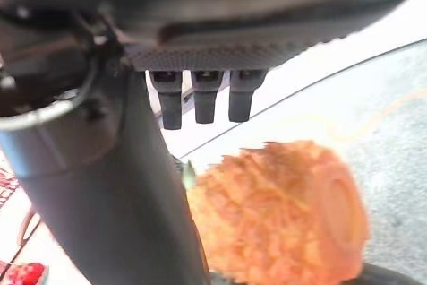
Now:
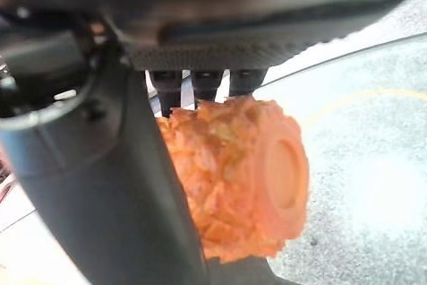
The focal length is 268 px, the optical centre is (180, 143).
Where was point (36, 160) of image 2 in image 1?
on the gripper
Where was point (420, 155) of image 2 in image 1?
out of view
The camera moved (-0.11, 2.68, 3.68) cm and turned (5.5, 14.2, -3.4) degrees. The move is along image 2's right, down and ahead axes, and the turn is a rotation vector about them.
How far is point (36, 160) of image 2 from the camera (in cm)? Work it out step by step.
Same point in image 1: it moves with the camera, so can't triangulate
Depth by eye: about 4.6 cm
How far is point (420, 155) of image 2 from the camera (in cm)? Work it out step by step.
Same point in image 1: out of view, so can't triangulate
Depth by eye: about 11.2 cm
